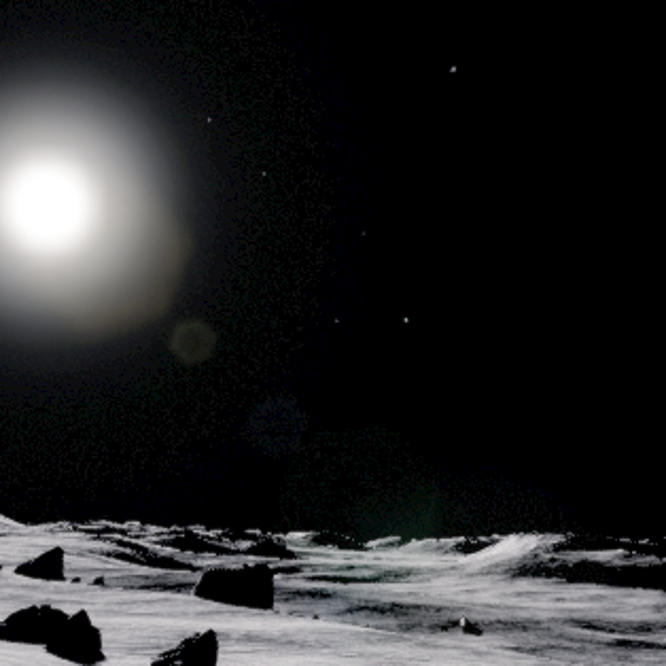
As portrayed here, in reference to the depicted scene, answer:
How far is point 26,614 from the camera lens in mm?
40602

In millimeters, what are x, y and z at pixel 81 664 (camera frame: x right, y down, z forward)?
(-10568, 14108, 25931)

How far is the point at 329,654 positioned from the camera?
4024 centimetres

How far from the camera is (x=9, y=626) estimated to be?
39.2 meters

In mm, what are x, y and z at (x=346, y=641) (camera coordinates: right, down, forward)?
(593, 23076, 48563)

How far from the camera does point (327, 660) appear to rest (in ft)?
124

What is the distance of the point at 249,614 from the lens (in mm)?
72601

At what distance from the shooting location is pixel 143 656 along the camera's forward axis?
34582 mm

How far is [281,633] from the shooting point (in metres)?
51.5

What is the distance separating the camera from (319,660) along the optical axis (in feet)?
123

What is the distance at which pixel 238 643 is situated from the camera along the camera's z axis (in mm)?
43275
